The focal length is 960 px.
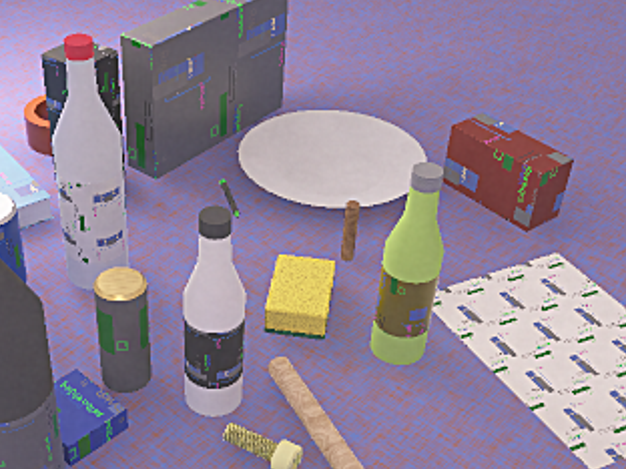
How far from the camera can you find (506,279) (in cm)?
119.7

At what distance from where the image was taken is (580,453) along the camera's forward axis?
3.187 ft

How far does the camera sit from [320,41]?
68.04 inches

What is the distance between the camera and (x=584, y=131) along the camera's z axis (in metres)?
1.515

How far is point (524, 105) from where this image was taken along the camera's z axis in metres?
1.573

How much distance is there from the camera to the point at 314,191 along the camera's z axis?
132.3 cm

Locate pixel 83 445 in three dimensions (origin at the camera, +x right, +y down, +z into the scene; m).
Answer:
(-0.222, 0.205, 0.901)

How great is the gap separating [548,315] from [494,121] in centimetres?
31.3

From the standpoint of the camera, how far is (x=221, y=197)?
1.303 m

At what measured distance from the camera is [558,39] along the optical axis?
5.862ft

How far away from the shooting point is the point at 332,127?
145.6 centimetres

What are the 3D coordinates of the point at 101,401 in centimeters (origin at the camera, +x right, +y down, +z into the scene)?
(-21.2, 16.8, 93.6)

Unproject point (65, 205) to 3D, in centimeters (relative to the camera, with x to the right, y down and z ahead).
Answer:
(-28.0, -3.4, 106.3)
